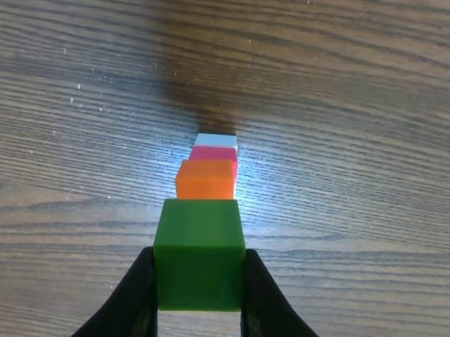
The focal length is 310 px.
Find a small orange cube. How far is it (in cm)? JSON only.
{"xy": [206, 180], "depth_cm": 13.8}
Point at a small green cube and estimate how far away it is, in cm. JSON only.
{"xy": [199, 245], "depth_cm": 8.7}
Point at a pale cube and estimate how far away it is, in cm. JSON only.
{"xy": [216, 140], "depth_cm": 19.1}
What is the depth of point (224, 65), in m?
0.190
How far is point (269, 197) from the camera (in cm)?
21.8
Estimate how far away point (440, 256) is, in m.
0.223
